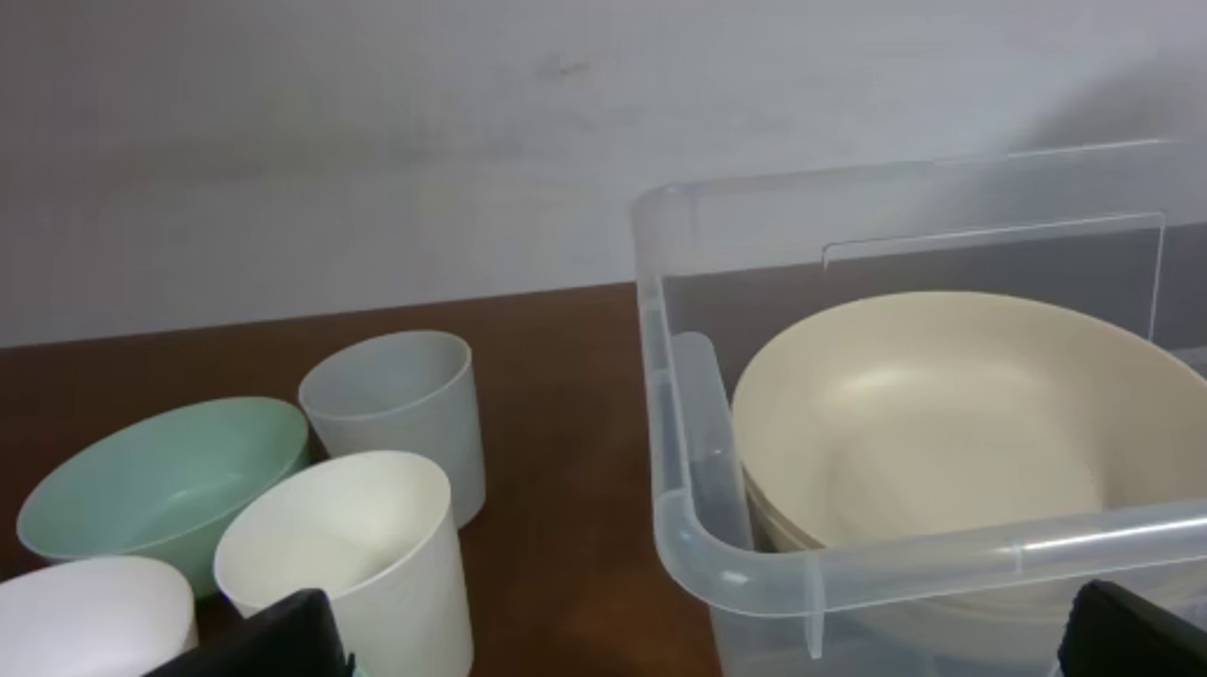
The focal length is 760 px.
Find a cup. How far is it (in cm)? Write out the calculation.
Position in the image: (344, 533)
Edge pixels: (274, 488), (471, 642)
Span in the image = √((471 − 274)² + (642 − 488)²) = 250 px
Real span ≈ 9.2 cm
Depth = focal length × real span ÷ span in the image = 760 × 9.2 ÷ 250 = 28.0 cm
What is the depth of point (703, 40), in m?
0.537
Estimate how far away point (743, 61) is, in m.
0.547
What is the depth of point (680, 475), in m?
0.177
